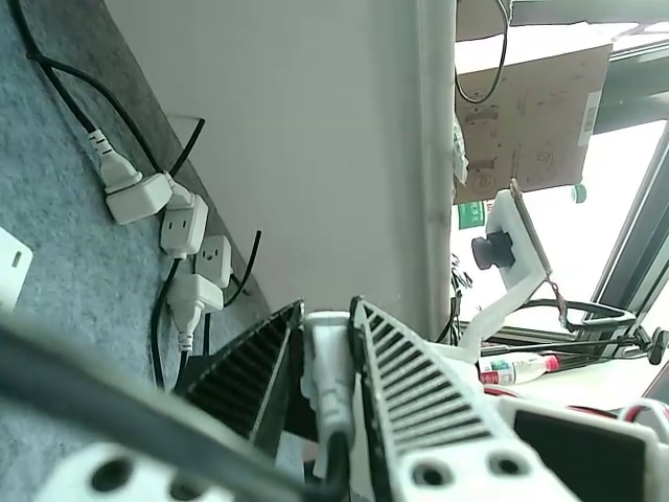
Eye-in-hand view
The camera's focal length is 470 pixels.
(1) distance from camera to the spot at pixel (187, 484) (mm)?
Solution: 70 millimeters
(2) Straight-line distance, the spot at pixel (289, 337) to the spot at pixel (187, 484) (mm)?
Solution: 49 millimeters
(3) checking depth order, the spot at pixel (266, 93) or the spot at pixel (326, 240) nearer the camera?
Solution: the spot at pixel (266, 93)
(4) What is the depth value of the spot at pixel (570, 132) (mm)?
Solution: 558 millimeters
(5) Which of the spot at pixel (484, 114) and the spot at pixel (289, 337) is at the front, depth-wise?
Solution: the spot at pixel (289, 337)
(6) Compute the norm of the vector from the spot at pixel (570, 132) to the spot at pixel (326, 240). (in mm)
Solution: 324 millimeters
(7) Judging from the image, how far is the spot at pixel (266, 93) from the spot at pixel (484, 114) (mm)?
Solution: 249 millimeters
(8) How far from the camera would you say the spot at pixel (592, 106) is (mm)?
Solution: 532 millimeters
